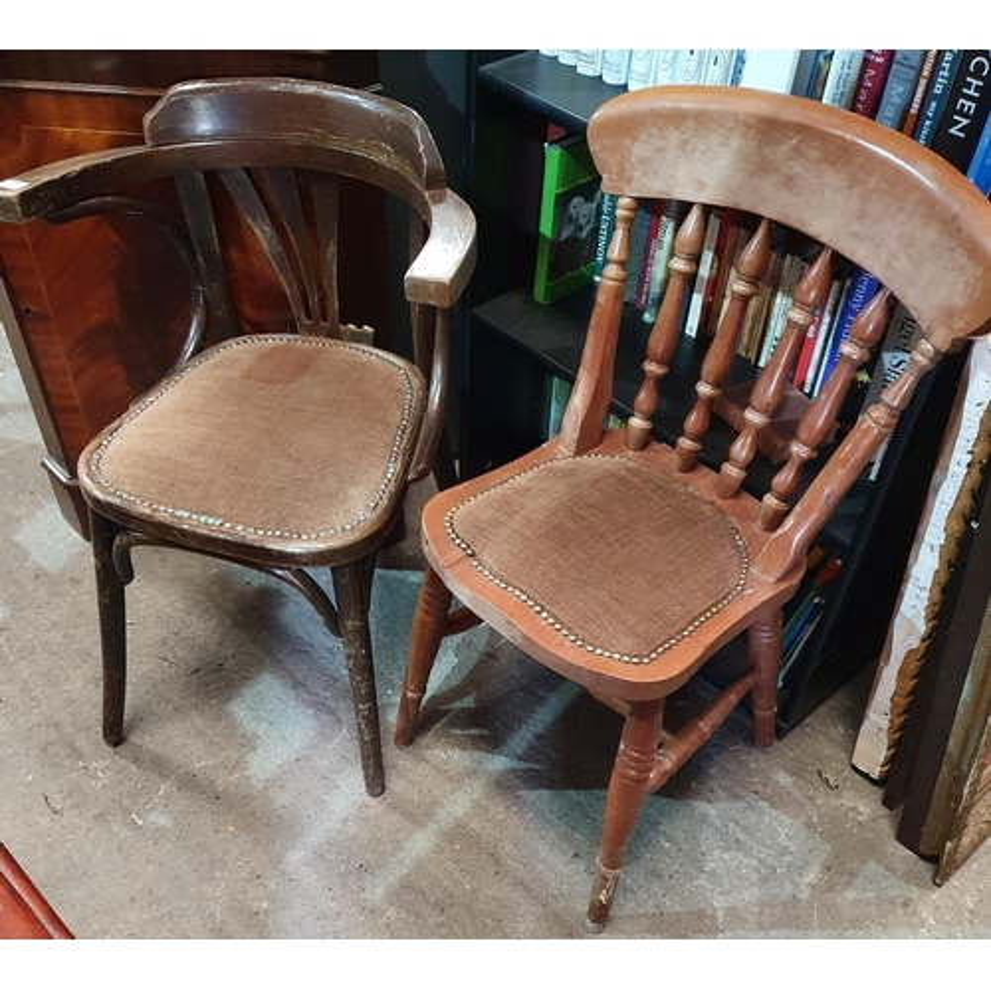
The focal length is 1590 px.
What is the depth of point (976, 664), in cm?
184.2
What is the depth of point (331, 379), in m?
1.997
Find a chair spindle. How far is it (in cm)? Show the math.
Location: (775, 373)
Edges: (722, 498), (829, 250)
Apparent span = sqrt((829 - 722)^2 + (498 - 250)^2) = 270 px
Physical span: about 30.3 cm
Depth = focal length * physical span / apparent span = 1590 * 30.3 / 270 = 178.4 cm
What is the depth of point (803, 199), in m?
1.707
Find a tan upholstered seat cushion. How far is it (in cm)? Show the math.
Location: (266, 442)
Edges: (80, 470), (421, 415)
Apparent span = sqrt((421 - 80)^2 + (470 - 415)^2) = 345 px
Physical span: about 41.3 cm
Depth = focal length * physical span / apparent span = 1590 * 41.3 / 345 = 190.3 cm
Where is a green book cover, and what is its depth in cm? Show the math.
Location: (567, 219)
Edges: (557, 298), (575, 135)
Apparent span = sqrt((575 - 557)^2 + (298 - 135)^2) = 164 px
Physical span: about 22.4 cm
Depth = focal length * physical span / apparent span = 1590 * 22.4 / 164 = 217.2 cm
